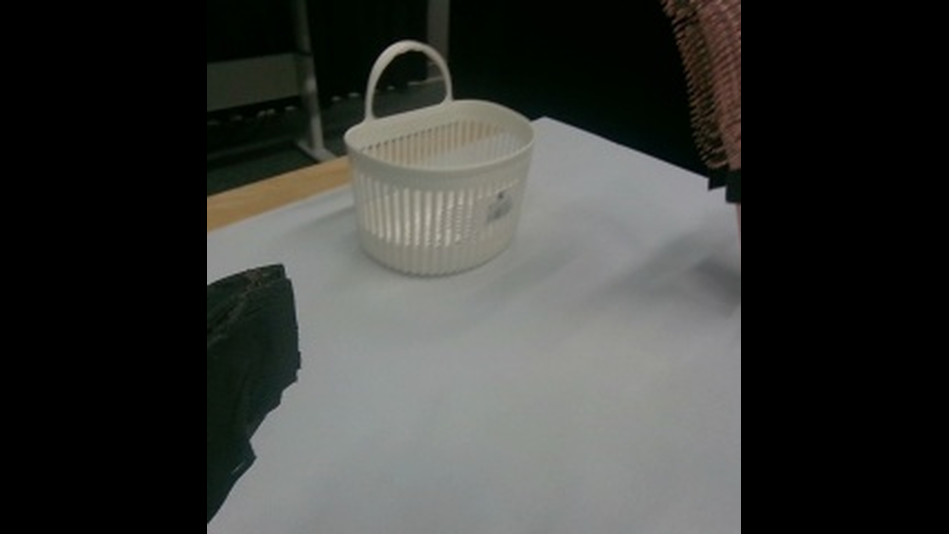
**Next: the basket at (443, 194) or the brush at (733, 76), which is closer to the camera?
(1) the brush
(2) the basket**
(1) the brush

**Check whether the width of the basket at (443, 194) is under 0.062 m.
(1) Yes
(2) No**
(2) No

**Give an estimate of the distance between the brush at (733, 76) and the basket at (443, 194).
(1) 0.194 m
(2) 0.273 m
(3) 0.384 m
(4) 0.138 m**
(1) 0.194 m

